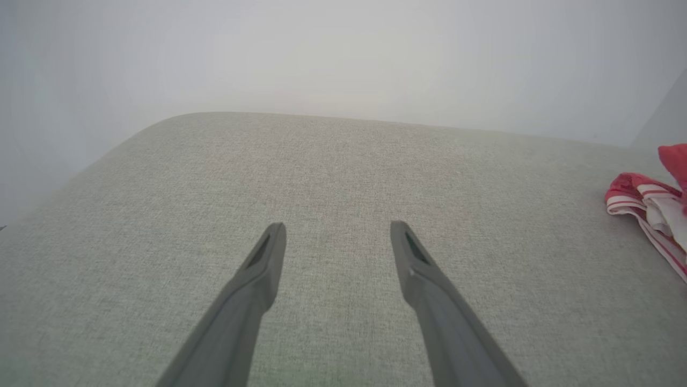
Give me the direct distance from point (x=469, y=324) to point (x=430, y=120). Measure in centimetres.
Looks like 57.8cm.
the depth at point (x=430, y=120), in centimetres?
Maybe 58.6cm.
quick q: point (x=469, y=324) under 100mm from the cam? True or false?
true
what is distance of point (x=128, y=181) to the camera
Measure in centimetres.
The camera is 28.0cm from point (x=128, y=181).
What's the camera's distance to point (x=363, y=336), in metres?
Around 0.159m.
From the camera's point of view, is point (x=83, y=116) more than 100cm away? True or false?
false
